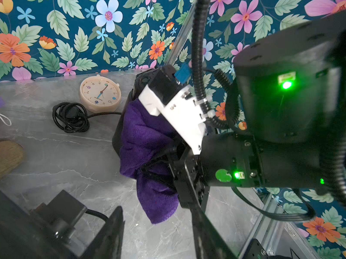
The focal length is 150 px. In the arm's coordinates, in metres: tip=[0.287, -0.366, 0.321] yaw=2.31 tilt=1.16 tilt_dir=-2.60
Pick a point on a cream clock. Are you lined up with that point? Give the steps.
Cream clock: at (99, 94)
Spot straight below the gripper: (105, 237)
Error right in the image ≈ -0.098 m
Error up in the image ≈ 0.354 m
Image right, in the arm's axes = (cos(yaw), sin(yaw)) = (cos(2.31), sin(2.31)) = (-0.674, 0.739)
Image up, in the arm's axes = (-sin(yaw), cos(yaw)) = (-0.739, -0.674)
Move = error right * image right + error up * image up = -0.098 * (-0.674, 0.739) + 0.354 * (-0.739, -0.674) = (-0.196, -0.311) m
Target = tip + move = (0.287, -0.366) + (-0.196, -0.311) = (0.091, -0.677) m
Distance to move = sqrt((-0.196)^2 + (-0.311)^2) = 0.368 m
Lined up (within 0.02 m)? 0.368 >= 0.02, so no
